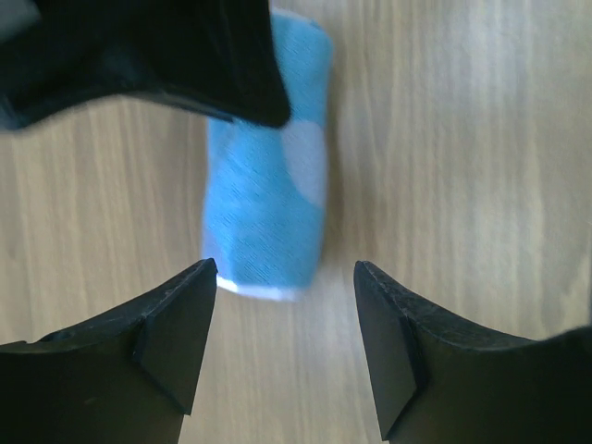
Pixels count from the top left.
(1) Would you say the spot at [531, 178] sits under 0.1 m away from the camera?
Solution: No.
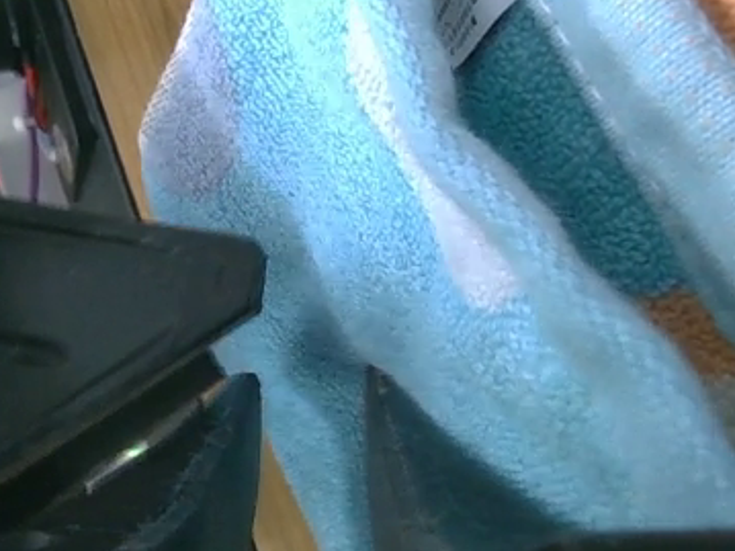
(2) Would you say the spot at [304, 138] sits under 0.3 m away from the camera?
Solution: Yes.
